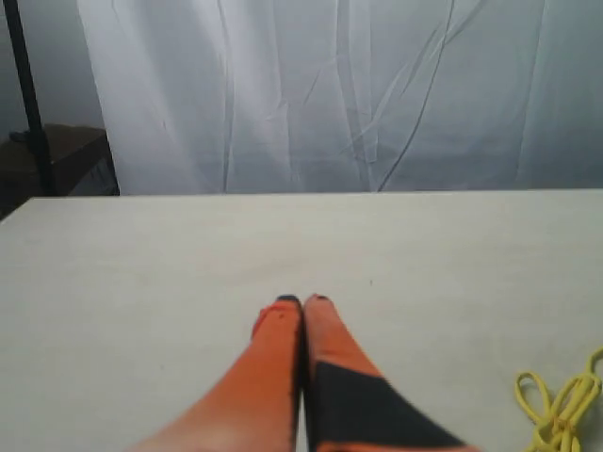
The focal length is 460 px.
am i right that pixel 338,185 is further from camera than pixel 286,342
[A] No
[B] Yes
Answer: [B] Yes
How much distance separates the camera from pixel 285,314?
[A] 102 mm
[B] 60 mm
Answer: [A] 102 mm
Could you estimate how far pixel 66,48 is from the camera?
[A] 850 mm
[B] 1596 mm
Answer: [A] 850 mm
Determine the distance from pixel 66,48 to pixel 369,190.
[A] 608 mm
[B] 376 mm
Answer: [A] 608 mm
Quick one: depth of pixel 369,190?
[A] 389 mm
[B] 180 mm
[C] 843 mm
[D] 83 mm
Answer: [C] 843 mm
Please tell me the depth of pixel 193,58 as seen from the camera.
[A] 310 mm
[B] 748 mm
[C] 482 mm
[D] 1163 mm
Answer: [B] 748 mm
